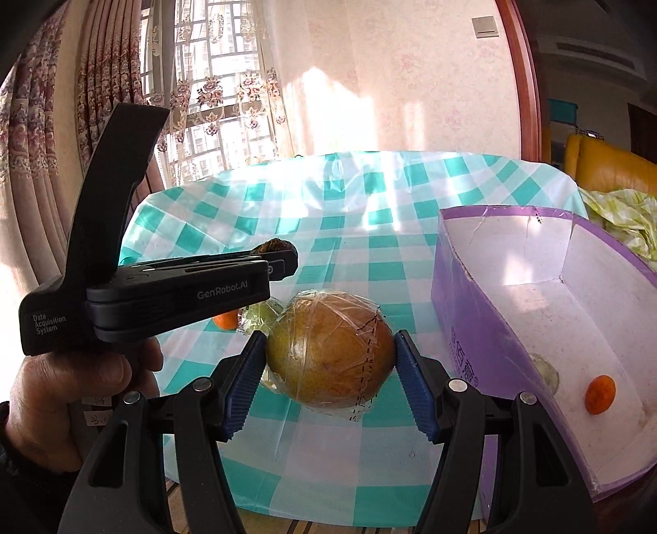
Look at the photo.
> Need the farther of the plastic-wrapped yellow-orange fruit at pixel 329,345 and the purple open-topped box from the camera.
The purple open-topped box.
> Looking at this photo, what's the depth of the small orange at pixel 226,321?
About 30.5 cm.
> How broad is the plastic-wrapped yellow-orange fruit at pixel 329,345?
About 5.7 cm.
